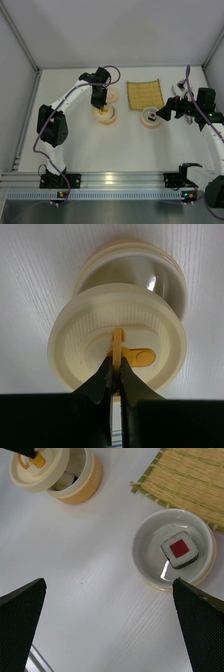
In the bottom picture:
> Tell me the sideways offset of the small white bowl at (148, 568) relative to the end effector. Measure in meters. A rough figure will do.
0.06 to the right
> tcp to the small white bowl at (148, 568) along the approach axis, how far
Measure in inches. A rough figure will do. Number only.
4
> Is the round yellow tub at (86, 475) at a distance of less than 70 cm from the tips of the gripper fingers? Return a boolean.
true
